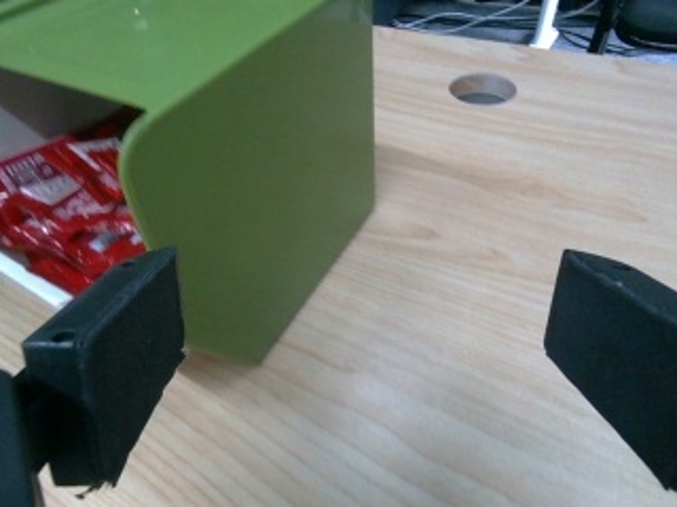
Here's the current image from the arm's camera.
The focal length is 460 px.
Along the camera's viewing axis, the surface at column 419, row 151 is 31.2 cm out.
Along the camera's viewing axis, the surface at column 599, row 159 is 29.3 cm out.
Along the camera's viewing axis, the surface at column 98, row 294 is 7.2 cm out.
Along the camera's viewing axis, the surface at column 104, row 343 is 6.4 cm out.
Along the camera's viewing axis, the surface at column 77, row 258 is 16.2 cm out.
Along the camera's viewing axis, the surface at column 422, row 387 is 19.7 cm out.
